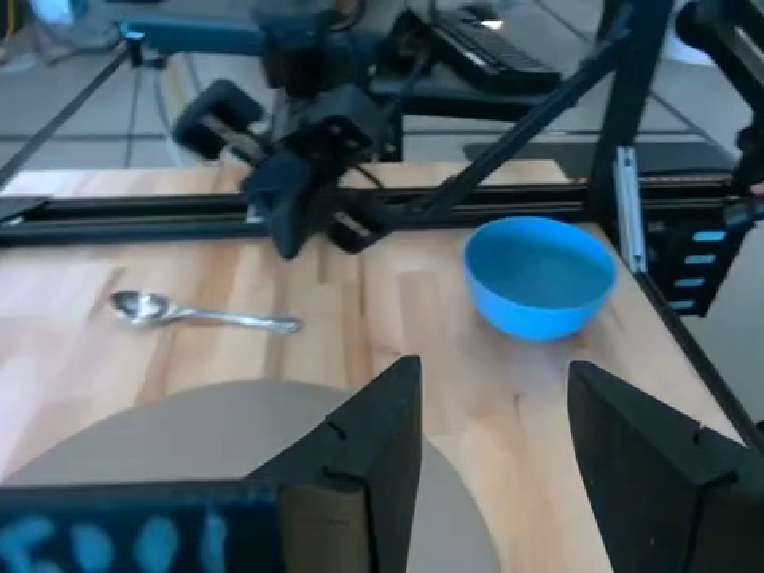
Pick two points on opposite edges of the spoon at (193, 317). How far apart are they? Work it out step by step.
True size ≈ 17.3 cm
Endpoints: (112, 305), (290, 332)
Size in the image = √((290 - 112)² + (332 - 305)²) = 180 px
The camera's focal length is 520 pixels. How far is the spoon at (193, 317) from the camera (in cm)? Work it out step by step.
Distance = focal length · true size / size in the image = 520 · 17.3 / 180 = 50.0 cm
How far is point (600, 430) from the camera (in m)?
0.09
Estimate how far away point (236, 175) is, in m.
0.72
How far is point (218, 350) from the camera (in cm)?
48.0
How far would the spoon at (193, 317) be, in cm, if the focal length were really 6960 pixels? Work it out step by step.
Distance = focal length · true size / size in the image = 6960 · 17.3 / 180 = 668.9 cm
